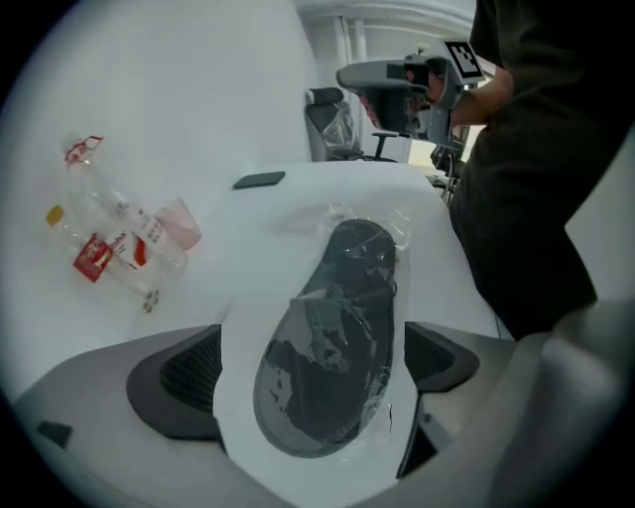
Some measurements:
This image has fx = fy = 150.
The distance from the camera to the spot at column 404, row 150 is 1.445 m.
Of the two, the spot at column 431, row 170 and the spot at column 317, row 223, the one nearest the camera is the spot at column 317, row 223.
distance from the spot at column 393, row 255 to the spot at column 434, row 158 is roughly 1.822 m
